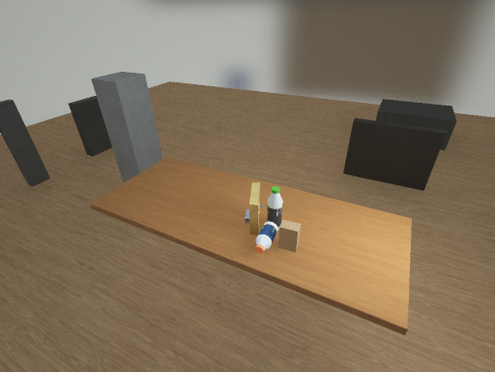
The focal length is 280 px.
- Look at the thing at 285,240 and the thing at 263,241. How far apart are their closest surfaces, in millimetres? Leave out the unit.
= 21
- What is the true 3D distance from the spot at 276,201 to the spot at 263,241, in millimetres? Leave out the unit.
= 152
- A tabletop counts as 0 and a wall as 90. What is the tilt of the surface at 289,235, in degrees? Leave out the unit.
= 90
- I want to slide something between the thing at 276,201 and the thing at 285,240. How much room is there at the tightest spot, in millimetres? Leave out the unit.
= 54
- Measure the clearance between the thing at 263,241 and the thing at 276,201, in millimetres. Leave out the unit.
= 17
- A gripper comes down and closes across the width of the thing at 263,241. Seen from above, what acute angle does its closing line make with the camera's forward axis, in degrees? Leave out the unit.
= 67
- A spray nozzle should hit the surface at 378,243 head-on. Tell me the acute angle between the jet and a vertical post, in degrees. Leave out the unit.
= 0
